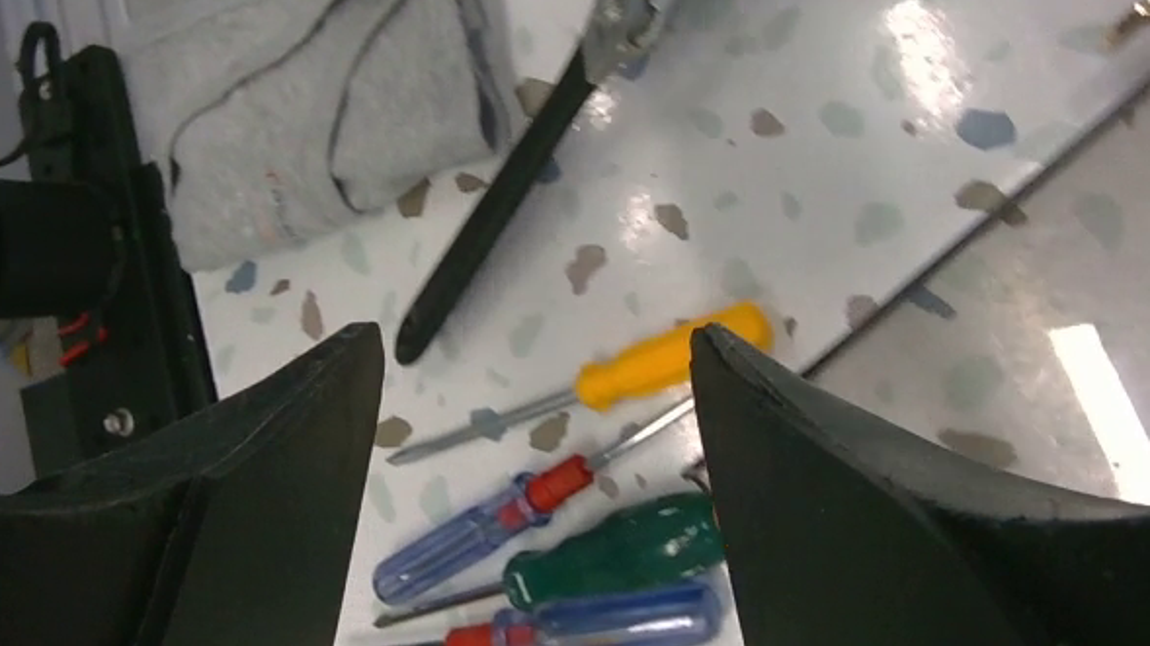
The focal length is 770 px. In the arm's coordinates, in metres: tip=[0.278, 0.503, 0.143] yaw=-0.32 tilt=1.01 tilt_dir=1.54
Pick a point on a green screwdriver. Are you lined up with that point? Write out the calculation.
Green screwdriver: at (657, 543)
Where the gripper would land if it went straight down: (685, 319)
Error right in the image: about -0.005 m
Error up in the image: about -0.070 m
Image right, in the arm's axes = (cos(yaw), sin(yaw)) = (cos(-0.32), sin(-0.32)) = (0.949, -0.315)
Image up, in the arm's axes = (-sin(yaw), cos(yaw)) = (0.315, 0.949)
Move = error right * image right + error up * image up = -0.005 * (0.949, -0.315) + (-0.070) * (0.315, 0.949) = (-0.027, -0.065) m
Goal = tip + move = (0.278, 0.503) + (-0.027, -0.065) = (0.251, 0.438) m
Length of the move = sqrt((-0.027)^2 + (-0.065)^2) = 0.070 m
Lined up (within 0.02 m)? 0.070 >= 0.02, so no
